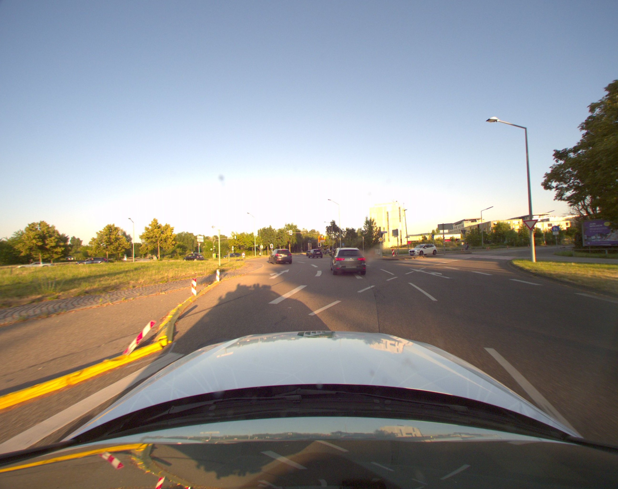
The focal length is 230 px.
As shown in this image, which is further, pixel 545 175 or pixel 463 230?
pixel 463 230

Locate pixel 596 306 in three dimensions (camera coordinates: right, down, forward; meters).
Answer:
(6.42, 1.42, 5.24)

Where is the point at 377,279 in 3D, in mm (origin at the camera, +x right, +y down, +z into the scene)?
(2784, 1556, 10055)

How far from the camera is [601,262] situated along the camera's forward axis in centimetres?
1433

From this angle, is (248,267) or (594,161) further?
(248,267)

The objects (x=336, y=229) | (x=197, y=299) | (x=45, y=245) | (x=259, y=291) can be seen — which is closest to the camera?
(x=197, y=299)

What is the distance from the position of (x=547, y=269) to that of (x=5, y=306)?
2008 centimetres

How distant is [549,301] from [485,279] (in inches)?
160

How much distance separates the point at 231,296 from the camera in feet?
23.1

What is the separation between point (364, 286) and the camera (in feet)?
27.5

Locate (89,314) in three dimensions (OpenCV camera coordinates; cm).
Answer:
(-523, 165, 540)

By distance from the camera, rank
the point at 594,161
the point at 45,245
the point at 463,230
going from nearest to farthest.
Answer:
the point at 594,161 < the point at 463,230 < the point at 45,245

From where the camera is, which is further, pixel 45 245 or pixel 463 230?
pixel 45 245

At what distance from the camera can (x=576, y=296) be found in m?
6.19

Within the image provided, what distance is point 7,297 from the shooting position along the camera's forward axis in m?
6.50

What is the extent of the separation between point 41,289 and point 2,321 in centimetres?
383

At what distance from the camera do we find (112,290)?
8097 mm

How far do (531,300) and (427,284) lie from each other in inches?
120

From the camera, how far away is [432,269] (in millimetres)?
13967

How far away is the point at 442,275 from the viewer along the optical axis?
11102 millimetres

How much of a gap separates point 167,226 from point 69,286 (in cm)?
5731

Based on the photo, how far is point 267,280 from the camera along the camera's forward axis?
10364mm

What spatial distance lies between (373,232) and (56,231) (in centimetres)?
7298
